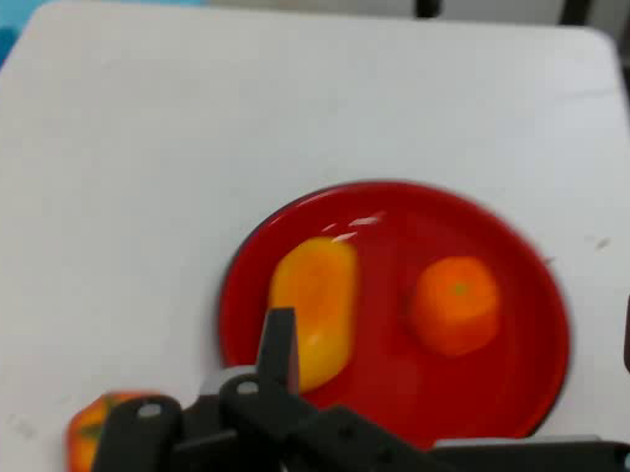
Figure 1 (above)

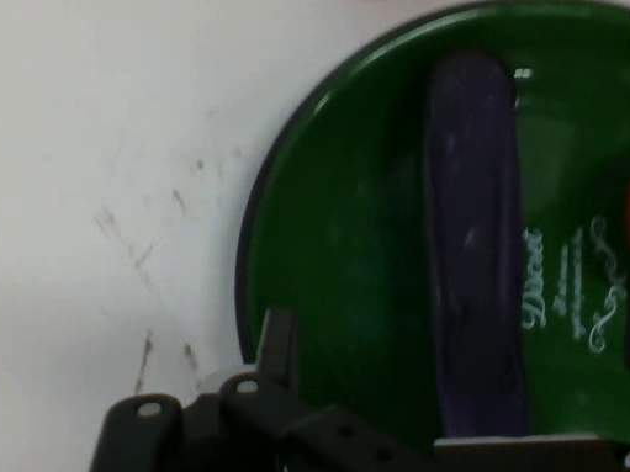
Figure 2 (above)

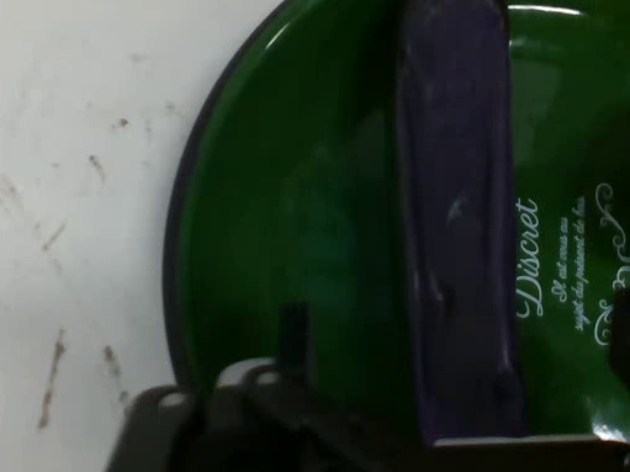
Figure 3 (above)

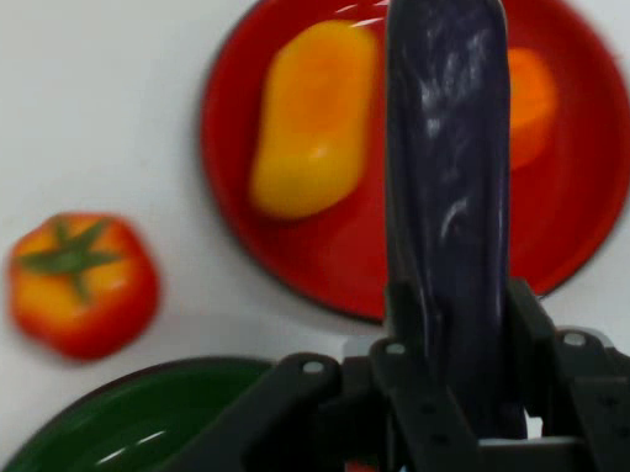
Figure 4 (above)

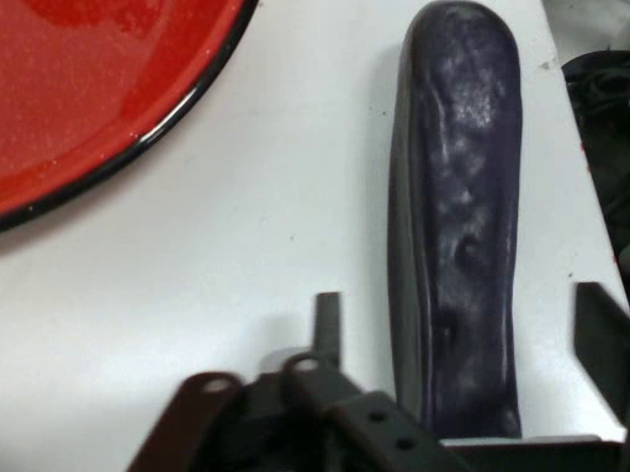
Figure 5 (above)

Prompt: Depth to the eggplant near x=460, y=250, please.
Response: 20.9 cm.

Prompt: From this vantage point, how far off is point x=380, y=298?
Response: 23.8 cm.

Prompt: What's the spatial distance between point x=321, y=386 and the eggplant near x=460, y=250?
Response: 8.7 cm.

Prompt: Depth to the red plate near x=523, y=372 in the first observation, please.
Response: 51.3 cm.

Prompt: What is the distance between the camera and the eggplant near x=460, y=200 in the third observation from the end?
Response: 20.8 cm.

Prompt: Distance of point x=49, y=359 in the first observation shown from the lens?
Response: 53.6 cm.

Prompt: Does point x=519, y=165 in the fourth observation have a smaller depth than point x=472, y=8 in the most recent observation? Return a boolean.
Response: False

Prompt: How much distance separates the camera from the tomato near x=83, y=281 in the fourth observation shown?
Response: 38.1 cm.

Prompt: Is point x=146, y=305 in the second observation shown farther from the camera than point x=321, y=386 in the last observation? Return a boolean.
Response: True

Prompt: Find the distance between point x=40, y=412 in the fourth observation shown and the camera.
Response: 37.6 cm.

